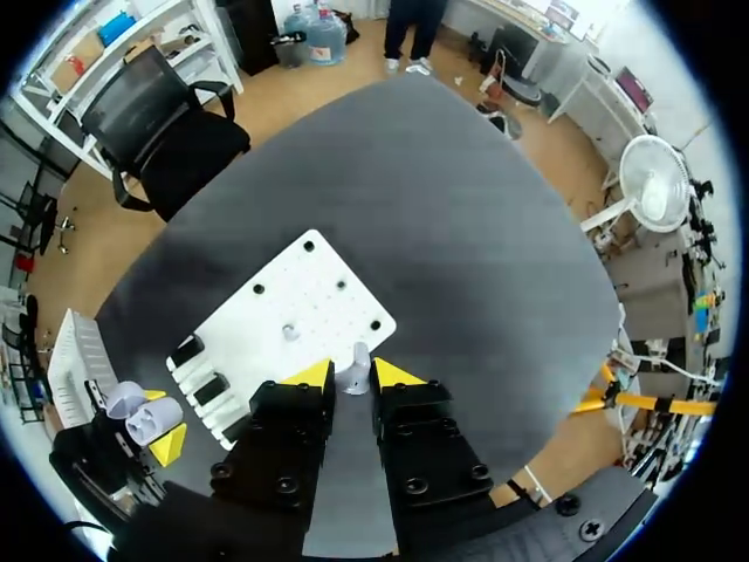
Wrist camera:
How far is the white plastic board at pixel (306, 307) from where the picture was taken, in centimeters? 28.3 centimeters
